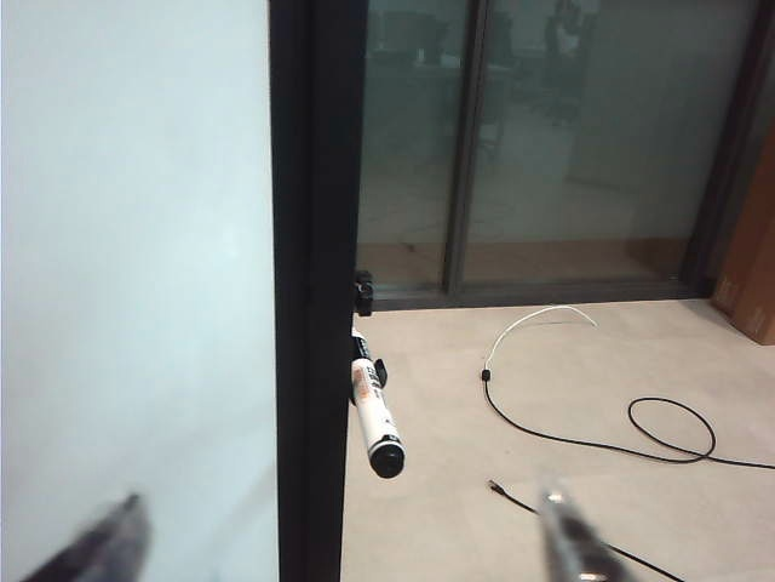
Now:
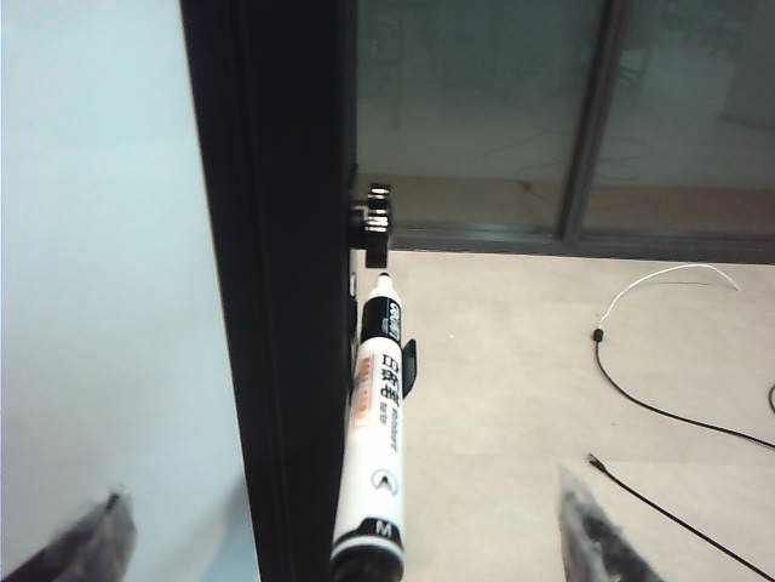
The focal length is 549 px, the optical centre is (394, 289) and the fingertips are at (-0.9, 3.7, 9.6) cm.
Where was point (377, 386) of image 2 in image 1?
[369, 382]
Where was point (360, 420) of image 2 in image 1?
[364, 398]
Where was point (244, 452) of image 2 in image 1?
[277, 445]
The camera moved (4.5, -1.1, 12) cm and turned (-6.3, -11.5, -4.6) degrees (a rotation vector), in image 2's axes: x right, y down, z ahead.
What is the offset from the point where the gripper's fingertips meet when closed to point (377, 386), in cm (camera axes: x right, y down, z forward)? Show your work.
Same point in image 1: (369, 382)
Lens distortion: small
With the camera's turn undone = (369, 382) rotated by (6.3, 11.5, 4.6) degrees = (475, 323)
Parallax in x = 475 - 377 = 98 px
Pixels from centre = 475 - 394 = 81 px
Depth = (focal length * move right - pixels from centre * move ahead) / parallax = (549 * 4.5 - 81 * 12) / 98 = (2470.5 - 972) / 98 = 1498.5 / 98 = 15.3 cm
Right of the camera = (x - centre x) * depth / focal length = (377 - 394) * 15.3 / 549 = -0.5 cm
Down from the camera = (y - centre y) * depth / focal length = (386 - 289) * 15.3 / 549 = 2.7 cm
From the fingertips = (right, down, depth) - fingertips = (-0.5, 2.7, 15.3) - (-0.9, 3.7, 9.6) = (0.4, -1.0, 5.7) cm
Is that point where the fingertips would close? no
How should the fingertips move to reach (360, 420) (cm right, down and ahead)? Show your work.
Same point in image 1: (364, 398)
Lens distortion: small
With the camera's turn undone = (364, 398) rotated by (6.3, 11.5, 4.6) degrees = (468, 339)
Parallax in x = 468 - 360 = 108 px
Pixels from centre = 468 - 394 = 74 px
Depth = (focal length * move right - pixels from centre * move ahead) / parallax = (549 * 4.5 - 74 * 12) / 108 = (2470.5 - 888) / 108 = 1582.5 / 108 = 14.7 cm
Right of the camera = (x - centre x) * depth / focal length = (360 - 394) * 14.7 / 549 = -0.9 cm
Down from the camera = (y - centre y) * depth / focal length = (420 - 289) * 14.7 / 549 = 3.5 cm
From the fingertips = (right, down, depth) - fingertips = (-0.9, 3.5, 14.7) - (-0.9, 3.7, 9.6) = (0.0, -0.2, 5.1) cm
Is that point where the fingertips would close? no
